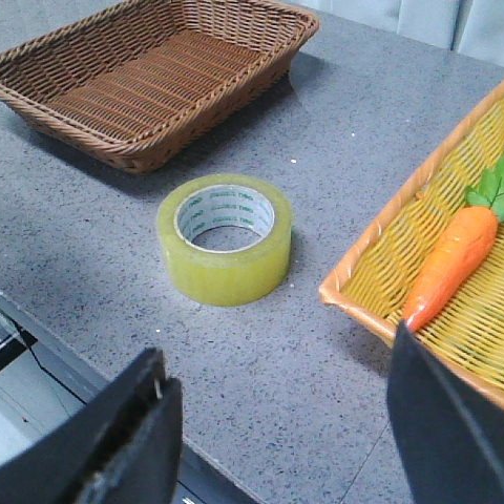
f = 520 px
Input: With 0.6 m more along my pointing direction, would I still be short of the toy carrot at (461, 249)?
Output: no
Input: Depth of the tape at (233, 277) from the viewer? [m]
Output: 0.391
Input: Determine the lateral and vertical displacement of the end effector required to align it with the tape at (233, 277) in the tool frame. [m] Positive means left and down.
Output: 0.033, 0.093
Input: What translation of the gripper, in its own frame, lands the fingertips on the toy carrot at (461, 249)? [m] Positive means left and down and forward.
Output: -0.144, 0.079, 0.281
